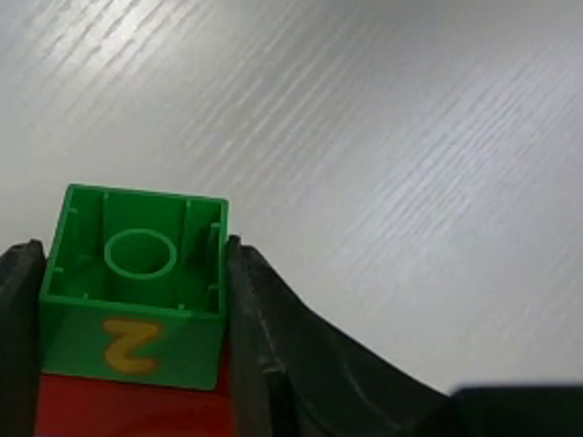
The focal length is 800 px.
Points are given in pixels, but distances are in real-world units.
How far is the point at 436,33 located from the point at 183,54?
3.47 inches

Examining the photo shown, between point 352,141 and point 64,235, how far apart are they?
147 mm

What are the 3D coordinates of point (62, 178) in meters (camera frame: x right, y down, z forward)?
(-0.072, -0.012, 0.246)

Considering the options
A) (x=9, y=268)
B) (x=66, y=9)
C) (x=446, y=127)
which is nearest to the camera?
(x=9, y=268)

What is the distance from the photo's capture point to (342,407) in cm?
7.7

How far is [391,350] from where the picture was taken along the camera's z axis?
0.283 metres

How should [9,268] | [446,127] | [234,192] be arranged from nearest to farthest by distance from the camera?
[9,268], [234,192], [446,127]

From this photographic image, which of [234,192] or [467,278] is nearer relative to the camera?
[234,192]

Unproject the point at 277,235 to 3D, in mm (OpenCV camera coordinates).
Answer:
(-5, 6, 268)

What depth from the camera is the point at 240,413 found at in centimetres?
11.5

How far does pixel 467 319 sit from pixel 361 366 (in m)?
0.206

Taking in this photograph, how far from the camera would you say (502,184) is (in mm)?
291

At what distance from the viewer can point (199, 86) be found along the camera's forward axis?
0.257 meters

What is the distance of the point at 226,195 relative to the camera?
10.32 inches

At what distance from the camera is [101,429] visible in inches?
6.09

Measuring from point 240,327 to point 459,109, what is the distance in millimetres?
190

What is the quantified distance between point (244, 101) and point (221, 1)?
0.110ft

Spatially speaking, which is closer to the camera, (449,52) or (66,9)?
(66,9)

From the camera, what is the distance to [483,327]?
0.293 m

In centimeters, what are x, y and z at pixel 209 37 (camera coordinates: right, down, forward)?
(-2.7, -5.9, 25.6)

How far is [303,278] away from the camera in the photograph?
0.272 m

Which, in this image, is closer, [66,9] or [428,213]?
[66,9]

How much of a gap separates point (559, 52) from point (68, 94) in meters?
0.171
